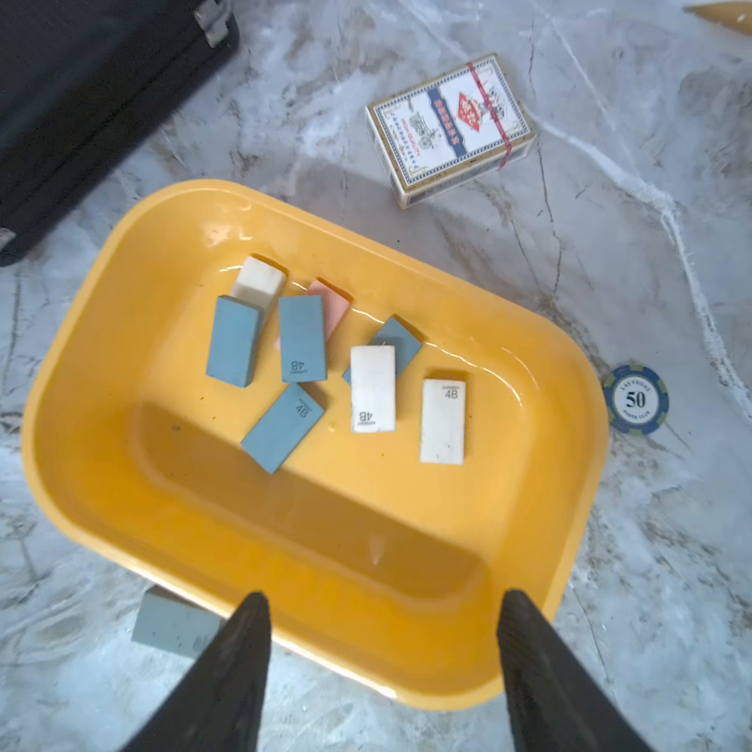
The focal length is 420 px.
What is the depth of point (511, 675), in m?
0.088
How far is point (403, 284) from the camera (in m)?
0.208
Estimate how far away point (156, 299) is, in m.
0.229
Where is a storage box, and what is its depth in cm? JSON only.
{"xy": [85, 391], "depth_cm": 20.6}
